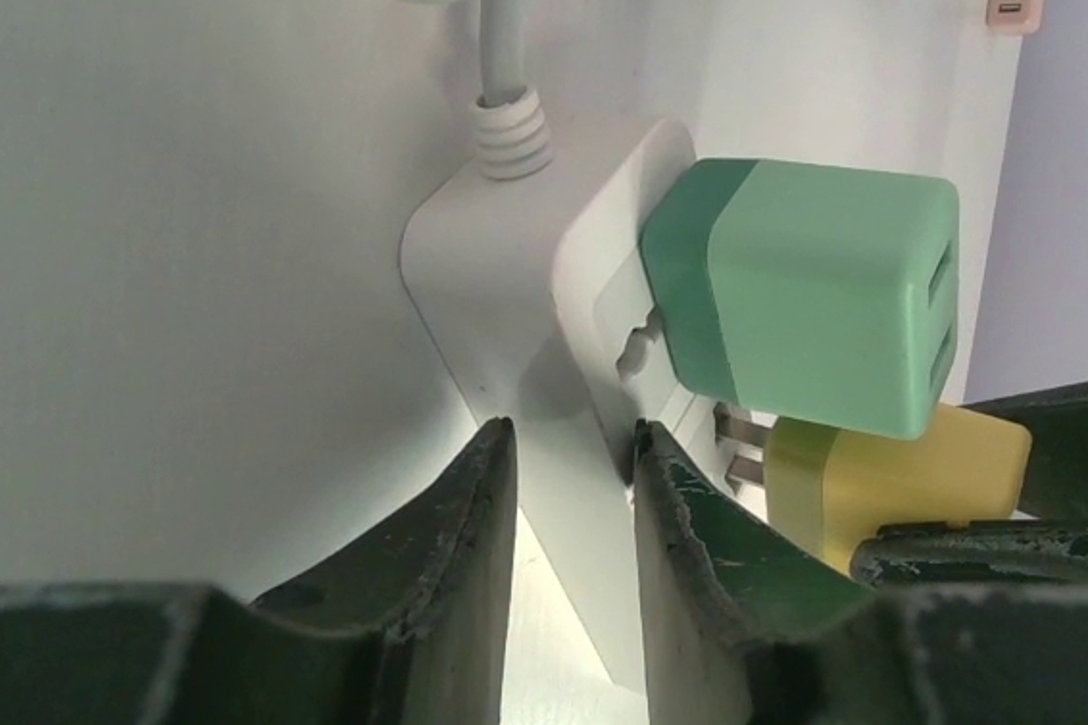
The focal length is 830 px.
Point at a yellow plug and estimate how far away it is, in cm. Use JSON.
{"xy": [852, 481], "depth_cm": 15.2}
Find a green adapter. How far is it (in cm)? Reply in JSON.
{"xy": [796, 250], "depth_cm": 12.4}
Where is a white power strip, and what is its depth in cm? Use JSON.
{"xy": [525, 277], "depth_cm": 12.3}
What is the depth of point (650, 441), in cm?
13.0
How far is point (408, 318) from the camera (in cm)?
13.9
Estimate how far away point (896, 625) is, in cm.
3.3
